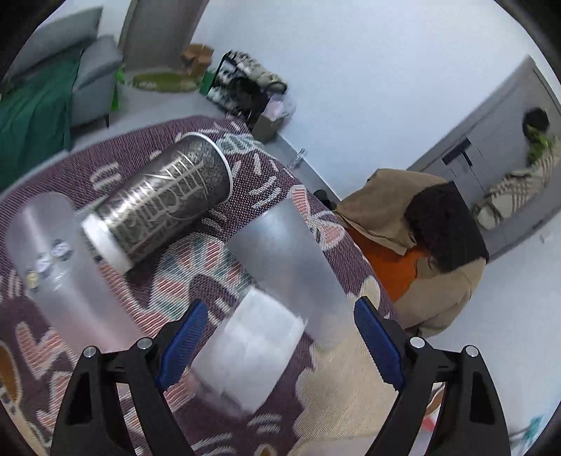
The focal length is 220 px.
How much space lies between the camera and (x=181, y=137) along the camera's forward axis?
247 millimetres

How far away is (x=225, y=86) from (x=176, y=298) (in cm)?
189.3

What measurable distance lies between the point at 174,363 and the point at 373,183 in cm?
82.2

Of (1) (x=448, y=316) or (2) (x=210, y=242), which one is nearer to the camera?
(2) (x=210, y=242)

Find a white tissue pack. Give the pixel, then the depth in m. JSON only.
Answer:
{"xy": [252, 350], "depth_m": 0.139}

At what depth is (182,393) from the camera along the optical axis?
0.470ft

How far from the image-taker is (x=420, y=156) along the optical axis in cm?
107.5

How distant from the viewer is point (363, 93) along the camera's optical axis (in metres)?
1.090

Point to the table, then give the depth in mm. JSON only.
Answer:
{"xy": [308, 414], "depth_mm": 183}

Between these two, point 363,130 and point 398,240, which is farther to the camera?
point 363,130

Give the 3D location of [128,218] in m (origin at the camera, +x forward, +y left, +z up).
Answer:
(0.135, 0.117, 0.017)

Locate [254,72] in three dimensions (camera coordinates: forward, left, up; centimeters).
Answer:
(122.0, 18.7, 123.1)

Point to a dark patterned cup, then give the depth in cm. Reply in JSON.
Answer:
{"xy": [164, 200], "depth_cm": 15.5}

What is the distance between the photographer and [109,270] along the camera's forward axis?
0.153 metres

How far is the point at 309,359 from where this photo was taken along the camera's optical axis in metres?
0.219

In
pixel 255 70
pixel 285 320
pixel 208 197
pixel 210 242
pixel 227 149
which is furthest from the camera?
pixel 255 70

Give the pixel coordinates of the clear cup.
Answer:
(59, 266)

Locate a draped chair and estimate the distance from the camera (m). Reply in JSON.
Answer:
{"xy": [420, 245], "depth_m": 0.624}

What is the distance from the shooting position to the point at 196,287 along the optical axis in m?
0.200

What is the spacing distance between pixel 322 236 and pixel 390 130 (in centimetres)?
128.1

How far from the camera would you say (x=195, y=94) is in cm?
158.8

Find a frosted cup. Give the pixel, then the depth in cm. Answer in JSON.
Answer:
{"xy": [291, 266], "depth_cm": 19.1}

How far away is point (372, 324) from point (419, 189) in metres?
0.728
